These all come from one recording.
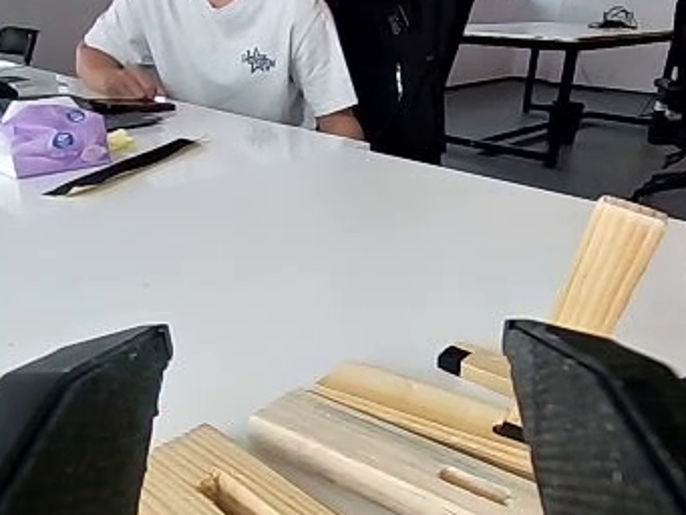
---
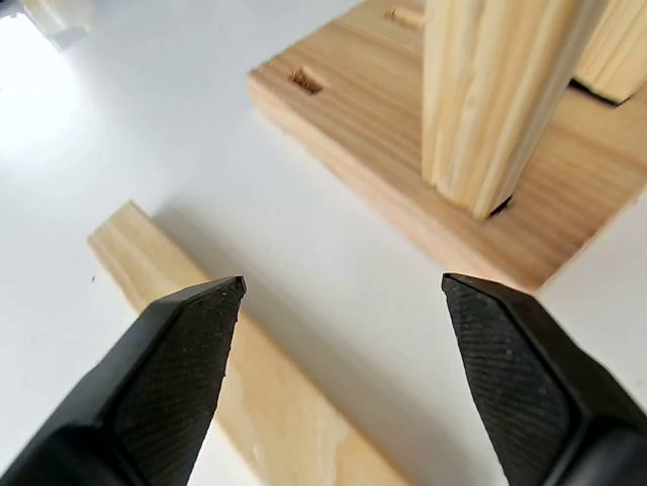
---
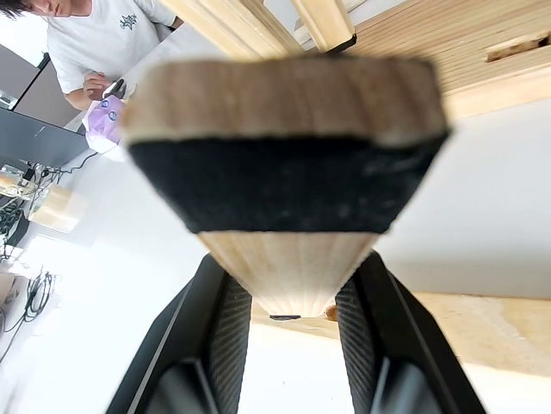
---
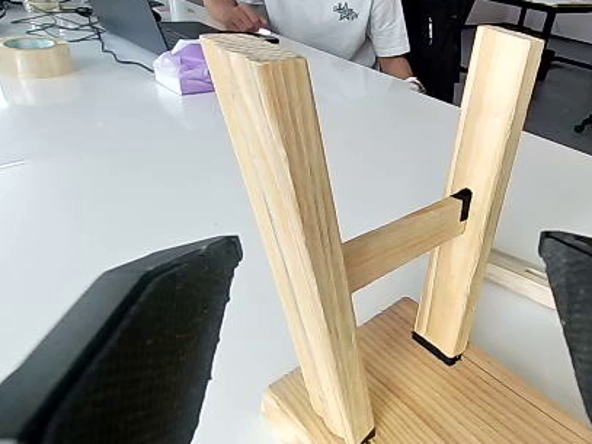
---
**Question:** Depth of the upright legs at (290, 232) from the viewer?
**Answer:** roughly 17.6 centimetres

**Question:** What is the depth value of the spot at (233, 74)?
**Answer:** roughly 15.1 centimetres

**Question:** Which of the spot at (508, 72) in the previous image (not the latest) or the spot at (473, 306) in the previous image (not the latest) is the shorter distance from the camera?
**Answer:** the spot at (473, 306) in the previous image (not the latest)

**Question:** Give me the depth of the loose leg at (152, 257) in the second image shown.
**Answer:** roughly 17.3 centimetres

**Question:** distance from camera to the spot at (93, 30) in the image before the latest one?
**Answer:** roughly 90.7 centimetres

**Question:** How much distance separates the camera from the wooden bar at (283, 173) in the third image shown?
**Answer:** roughly 4.1 centimetres

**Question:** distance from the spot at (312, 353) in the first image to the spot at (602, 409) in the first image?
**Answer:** roughly 32.2 centimetres

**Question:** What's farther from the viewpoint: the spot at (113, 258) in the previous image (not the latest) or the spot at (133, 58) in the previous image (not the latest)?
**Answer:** the spot at (133, 58) in the previous image (not the latest)

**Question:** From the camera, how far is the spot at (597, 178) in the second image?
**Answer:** roughly 13.5 centimetres

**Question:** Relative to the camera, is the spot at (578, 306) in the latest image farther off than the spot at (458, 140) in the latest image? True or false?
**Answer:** false

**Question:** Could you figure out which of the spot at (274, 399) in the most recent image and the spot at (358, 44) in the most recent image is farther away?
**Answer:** the spot at (358, 44) in the most recent image

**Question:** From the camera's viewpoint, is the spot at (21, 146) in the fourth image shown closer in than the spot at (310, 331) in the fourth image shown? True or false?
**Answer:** false

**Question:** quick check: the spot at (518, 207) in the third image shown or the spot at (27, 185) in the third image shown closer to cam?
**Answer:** the spot at (518, 207) in the third image shown

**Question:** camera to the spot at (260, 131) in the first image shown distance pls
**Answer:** roughly 95.4 centimetres

